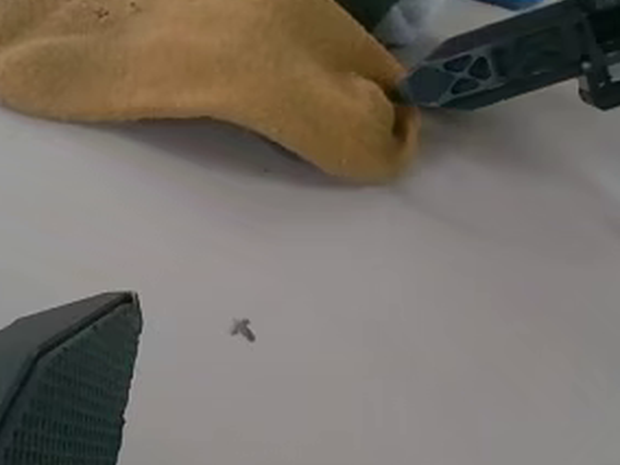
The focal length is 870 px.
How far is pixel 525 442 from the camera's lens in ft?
0.807

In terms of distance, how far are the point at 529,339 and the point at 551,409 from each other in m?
0.027

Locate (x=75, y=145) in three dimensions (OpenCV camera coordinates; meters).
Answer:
(-0.080, -0.030, 0.301)

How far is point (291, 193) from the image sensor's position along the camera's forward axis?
304mm

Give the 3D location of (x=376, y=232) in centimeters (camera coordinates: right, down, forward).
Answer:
(2.3, 0.0, 29.7)

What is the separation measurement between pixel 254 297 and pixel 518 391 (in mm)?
86

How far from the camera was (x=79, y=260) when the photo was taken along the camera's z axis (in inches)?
10.37

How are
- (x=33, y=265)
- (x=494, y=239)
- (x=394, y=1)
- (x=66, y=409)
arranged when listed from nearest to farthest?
(x=66, y=409) → (x=33, y=265) → (x=494, y=239) → (x=394, y=1)

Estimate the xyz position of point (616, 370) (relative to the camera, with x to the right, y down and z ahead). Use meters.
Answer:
(0.100, 0.045, 0.273)

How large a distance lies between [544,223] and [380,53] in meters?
0.092

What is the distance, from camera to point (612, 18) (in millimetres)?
301

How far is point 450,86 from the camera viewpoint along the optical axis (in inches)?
12.68

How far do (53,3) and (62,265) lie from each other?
12.2cm

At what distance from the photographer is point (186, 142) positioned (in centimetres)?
31.3

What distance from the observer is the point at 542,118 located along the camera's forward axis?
0.370 metres

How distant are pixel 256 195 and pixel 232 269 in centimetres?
3.7

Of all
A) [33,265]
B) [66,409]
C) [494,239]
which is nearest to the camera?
[66,409]

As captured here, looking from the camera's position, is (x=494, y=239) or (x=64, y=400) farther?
(x=494, y=239)

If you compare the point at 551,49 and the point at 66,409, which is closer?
the point at 66,409

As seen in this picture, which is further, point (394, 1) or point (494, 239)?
point (394, 1)

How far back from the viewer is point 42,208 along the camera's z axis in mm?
276

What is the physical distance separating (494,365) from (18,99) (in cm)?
18.8

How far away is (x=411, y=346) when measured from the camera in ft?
0.862
